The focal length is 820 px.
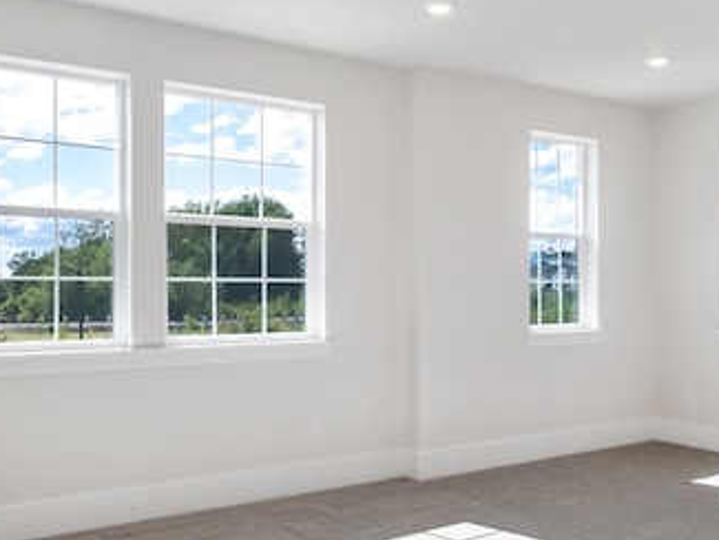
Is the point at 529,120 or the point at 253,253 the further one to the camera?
the point at 529,120

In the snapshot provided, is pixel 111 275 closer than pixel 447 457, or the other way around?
pixel 111 275

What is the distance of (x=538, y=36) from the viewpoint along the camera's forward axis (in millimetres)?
4948

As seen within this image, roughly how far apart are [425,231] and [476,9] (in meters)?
1.59

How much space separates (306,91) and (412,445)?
245 centimetres

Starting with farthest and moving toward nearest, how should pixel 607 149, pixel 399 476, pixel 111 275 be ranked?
1. pixel 607 149
2. pixel 399 476
3. pixel 111 275

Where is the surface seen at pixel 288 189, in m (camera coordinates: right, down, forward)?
(-0.45, -0.51, 5.26)

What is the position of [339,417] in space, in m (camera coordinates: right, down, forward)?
(-0.13, 0.96, 5.29)

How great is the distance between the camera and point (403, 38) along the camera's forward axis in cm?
498

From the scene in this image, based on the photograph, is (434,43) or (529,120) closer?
(434,43)

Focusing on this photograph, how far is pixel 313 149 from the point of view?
5.37 meters

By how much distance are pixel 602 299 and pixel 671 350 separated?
786 millimetres

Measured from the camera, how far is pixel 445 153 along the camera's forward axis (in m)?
5.70

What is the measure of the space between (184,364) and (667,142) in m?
4.47

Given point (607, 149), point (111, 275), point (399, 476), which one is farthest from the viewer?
point (607, 149)

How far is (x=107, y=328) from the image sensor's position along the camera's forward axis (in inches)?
179

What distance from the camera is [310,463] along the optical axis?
16.8ft

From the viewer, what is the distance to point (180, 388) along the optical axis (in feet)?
15.2

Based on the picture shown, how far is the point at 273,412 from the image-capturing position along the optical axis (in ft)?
16.4

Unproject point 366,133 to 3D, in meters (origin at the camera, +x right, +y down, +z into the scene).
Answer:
(0.04, -0.90, 5.49)

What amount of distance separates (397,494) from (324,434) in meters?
0.60

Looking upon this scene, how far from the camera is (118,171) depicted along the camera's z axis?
15.1ft

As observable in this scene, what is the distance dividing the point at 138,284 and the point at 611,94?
3.93 metres
